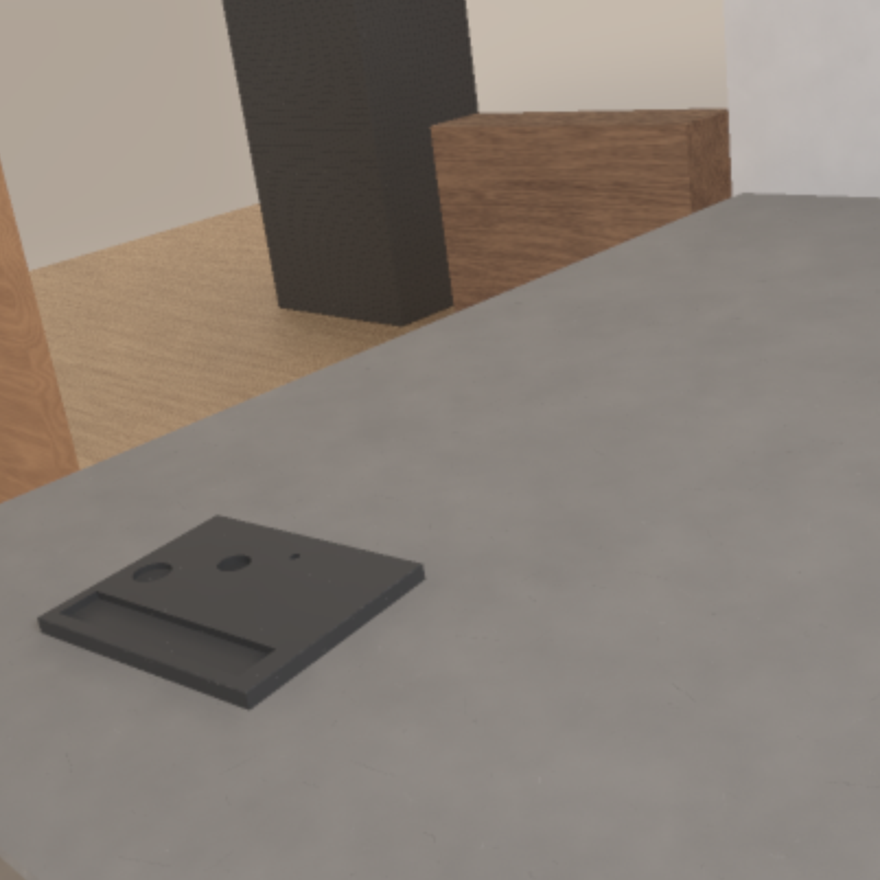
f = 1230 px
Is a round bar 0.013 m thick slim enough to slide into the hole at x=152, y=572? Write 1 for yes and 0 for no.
1

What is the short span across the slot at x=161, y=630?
~0.023 m

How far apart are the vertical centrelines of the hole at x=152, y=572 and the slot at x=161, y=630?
~0.060 m

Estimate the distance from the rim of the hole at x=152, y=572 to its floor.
~0.003 m

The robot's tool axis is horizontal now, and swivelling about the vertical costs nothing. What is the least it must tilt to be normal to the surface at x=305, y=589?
~90 deg

